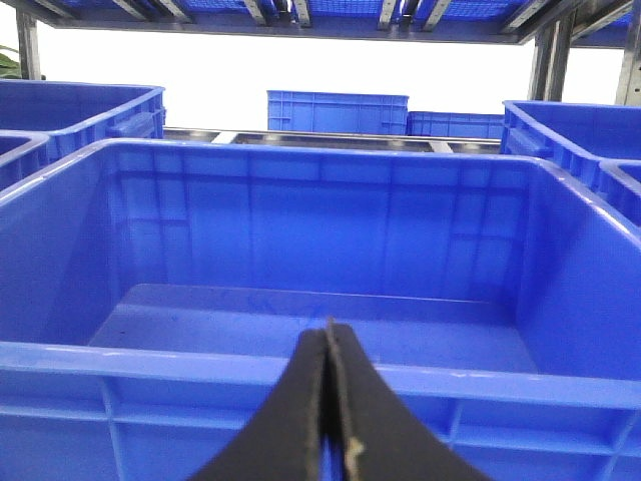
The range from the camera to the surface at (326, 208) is 0.493 meters.
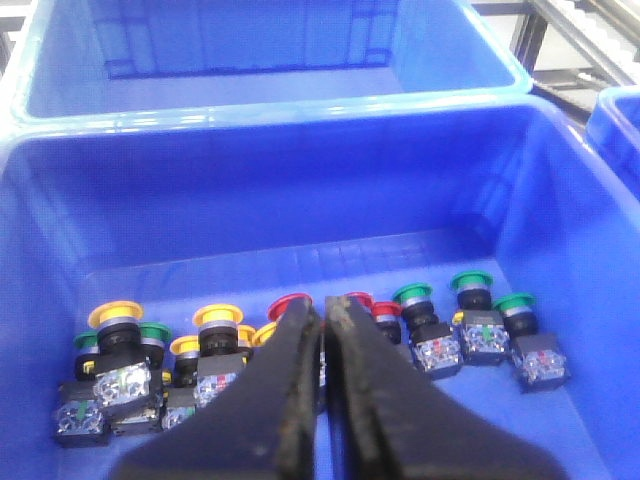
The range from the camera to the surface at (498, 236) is 0.481 meters.
